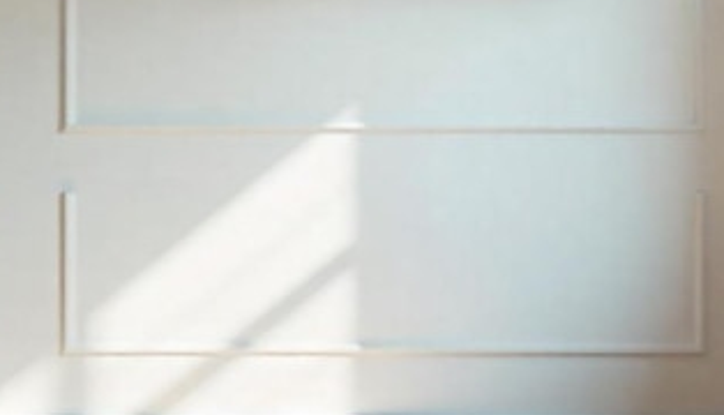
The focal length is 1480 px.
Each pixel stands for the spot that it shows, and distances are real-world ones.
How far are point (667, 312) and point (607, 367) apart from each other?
0.24 metres

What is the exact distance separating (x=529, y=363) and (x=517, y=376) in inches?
2.1

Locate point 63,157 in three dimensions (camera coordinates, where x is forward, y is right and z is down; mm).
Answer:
(4309, -874, -145)

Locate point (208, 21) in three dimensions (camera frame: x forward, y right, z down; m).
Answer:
(4.31, -0.45, -0.54)

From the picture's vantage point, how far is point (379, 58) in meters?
4.35

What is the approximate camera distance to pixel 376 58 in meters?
4.35

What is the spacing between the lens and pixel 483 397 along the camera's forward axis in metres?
4.39

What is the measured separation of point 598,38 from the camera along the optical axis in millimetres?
4378

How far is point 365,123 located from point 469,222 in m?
0.42

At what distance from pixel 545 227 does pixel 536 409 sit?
534 mm

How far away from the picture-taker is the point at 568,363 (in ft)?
14.4

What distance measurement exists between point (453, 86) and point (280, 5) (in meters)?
0.56

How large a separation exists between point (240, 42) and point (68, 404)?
117 cm

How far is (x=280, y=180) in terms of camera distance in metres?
4.34

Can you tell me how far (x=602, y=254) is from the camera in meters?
4.40

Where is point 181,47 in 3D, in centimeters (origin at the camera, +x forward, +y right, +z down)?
(431, -53, -47)

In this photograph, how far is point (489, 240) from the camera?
439 cm

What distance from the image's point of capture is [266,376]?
4352 millimetres
